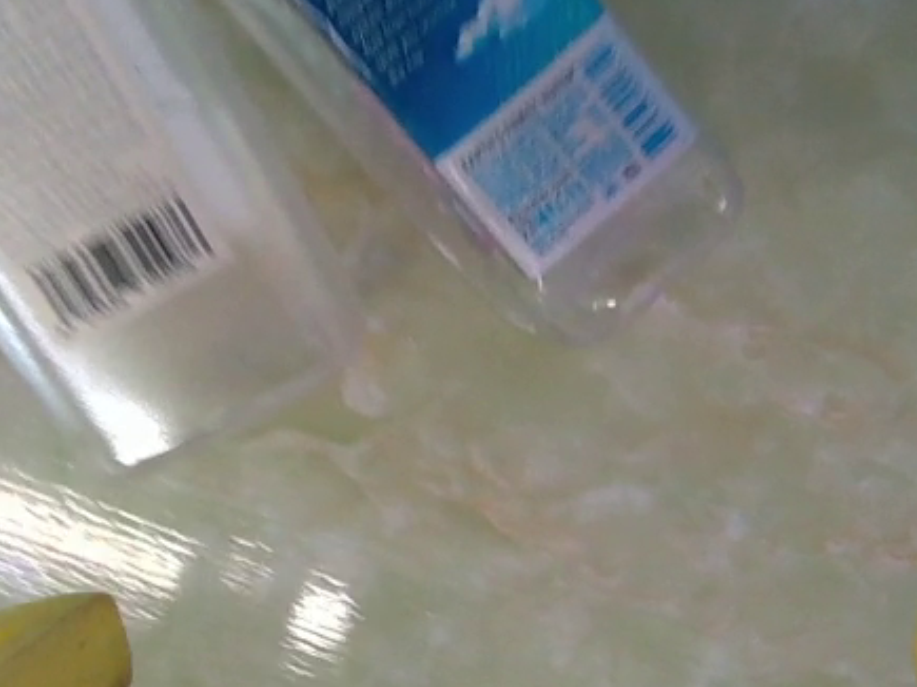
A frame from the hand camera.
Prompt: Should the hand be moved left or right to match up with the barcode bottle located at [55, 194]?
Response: Left

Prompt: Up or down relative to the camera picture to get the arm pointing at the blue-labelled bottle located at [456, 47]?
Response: Up

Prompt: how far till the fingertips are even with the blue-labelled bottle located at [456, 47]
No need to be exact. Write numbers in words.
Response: Seventy-three millimetres

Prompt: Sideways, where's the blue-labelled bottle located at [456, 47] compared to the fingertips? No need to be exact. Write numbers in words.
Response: Left: ten millimetres

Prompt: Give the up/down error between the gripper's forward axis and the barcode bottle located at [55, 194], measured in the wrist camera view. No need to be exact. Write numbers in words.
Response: Up: thirty-three millimetres

